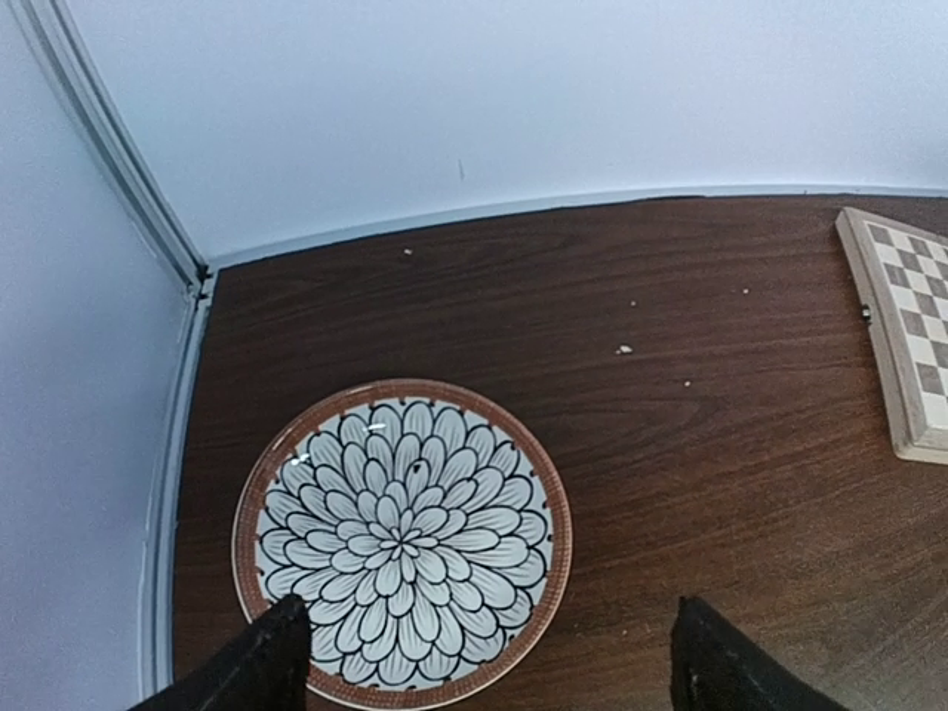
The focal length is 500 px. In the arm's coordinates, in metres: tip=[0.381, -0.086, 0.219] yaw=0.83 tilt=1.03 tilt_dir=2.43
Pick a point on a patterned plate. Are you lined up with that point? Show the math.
Patterned plate: pixel (406, 507)
Where the gripper would land if lowered vertically: (508, 656)
Error right in the picture ≈ -0.065 m
Error up in the picture ≈ 0.095 m
Picture right, in the arm's axes = (cos(yaw), sin(yaw)) = (cos(0.83), sin(0.83)) = (0.675, 0.738)
Picture up, in the arm's axes = (-sin(yaw), cos(yaw)) = (-0.738, 0.675)
Move = error right × picture right + error up × picture up = -0.065 × (0.675, 0.738) + 0.095 × (-0.738, 0.675) = (-0.114, 0.016) m
Goal = tip + move = (0.381, -0.086) + (-0.114, 0.016) = (0.267, -0.070) m
Distance to move = √((-0.114)² + 0.016²) = 0.115 m
Lined up (within 0.02 m)? 0.115 ≥ 0.02, so no
